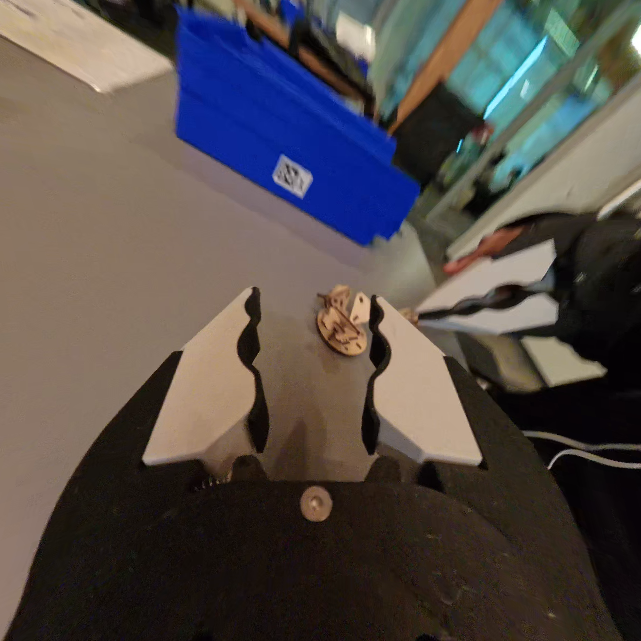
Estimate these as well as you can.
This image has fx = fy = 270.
Question: Please identify which of point 399,114 and point 254,182 is nearest the camera.
Answer: point 254,182

Question: the depth at point 223,467? [cm] No need to be exact. Leave out the unit.
Answer: 7

Question: Who's closer to the camera, point 382,40 or point 130,216?
Answer: point 130,216

Question: Estimate the distance between the camera and point 18,415. [cm] No need to be exact. Leave out the unit.
Answer: 11

Question: What is the direct line distance between point 591,554 and point 223,467? [cm] No need to be exact. Leave out the unit.
Answer: 30

Question: Measure how far point 130,216 and point 18,415 are from each other. [cm] No need to be exact. Leave out the unit.
Answer: 15

Question: Now find how far point 382,40 is from point 399,114. [cm] No need to be exact. Leave out the unit.
Answer: 414

Question: Where along the depth axis is point 591,554, counting from the camera? [cm] No need to be exact. Leave out the unit.
Answer: 20

